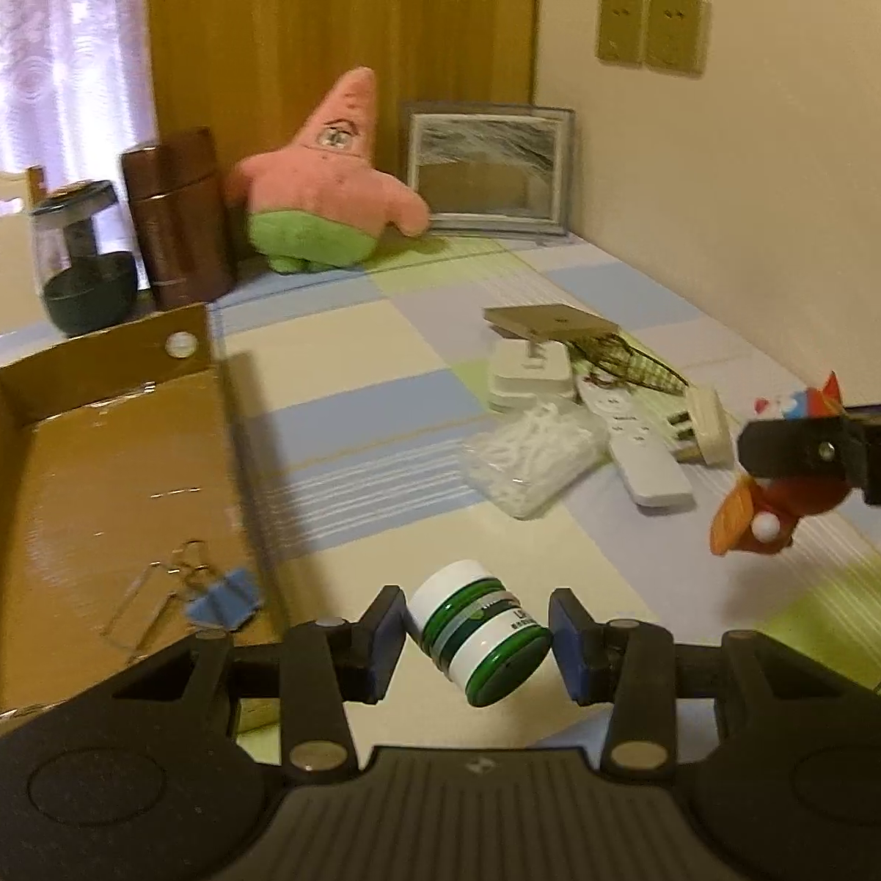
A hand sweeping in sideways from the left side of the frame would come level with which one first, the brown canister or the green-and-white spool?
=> the brown canister
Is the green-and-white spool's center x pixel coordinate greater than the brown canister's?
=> yes
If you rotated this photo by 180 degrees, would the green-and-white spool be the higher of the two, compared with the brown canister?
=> yes
